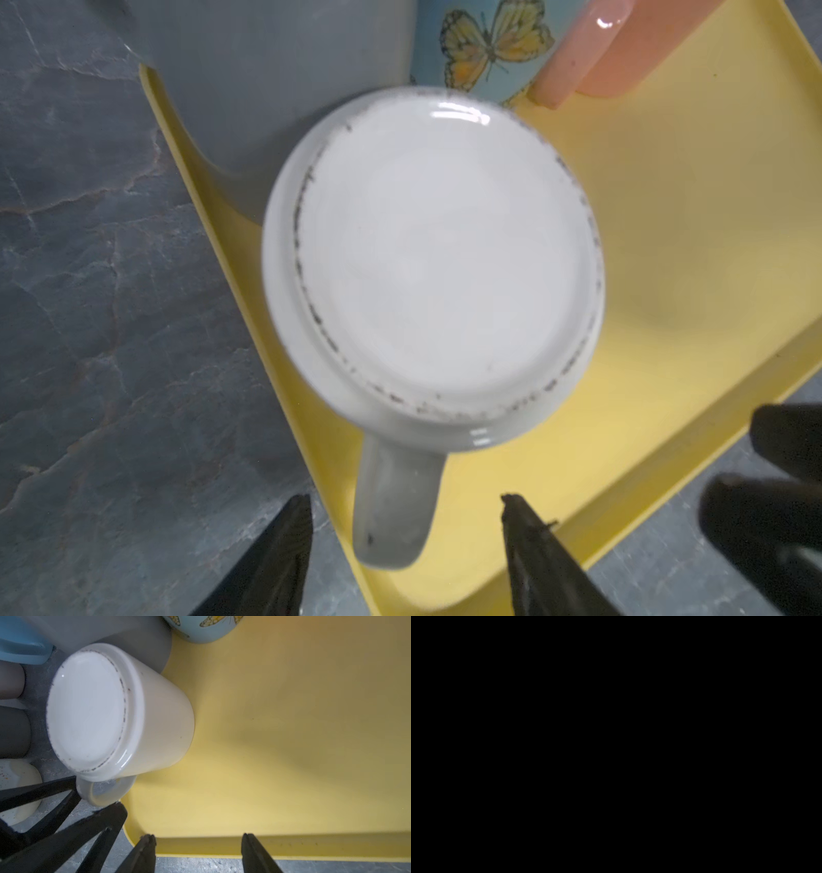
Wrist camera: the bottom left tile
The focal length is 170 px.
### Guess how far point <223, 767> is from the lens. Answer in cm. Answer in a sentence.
The depth of point <223, 767> is 15.7 cm.

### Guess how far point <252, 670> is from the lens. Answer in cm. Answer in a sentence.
The depth of point <252, 670> is 14.8 cm.

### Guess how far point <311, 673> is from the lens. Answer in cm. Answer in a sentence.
The depth of point <311, 673> is 13.4 cm.

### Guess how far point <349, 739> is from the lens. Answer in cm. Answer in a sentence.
The depth of point <349, 739> is 12.7 cm.

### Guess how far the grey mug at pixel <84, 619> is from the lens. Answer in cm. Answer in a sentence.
The depth of the grey mug at pixel <84, 619> is 10.7 cm.

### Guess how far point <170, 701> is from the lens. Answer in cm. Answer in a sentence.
The depth of point <170, 701> is 12.5 cm.

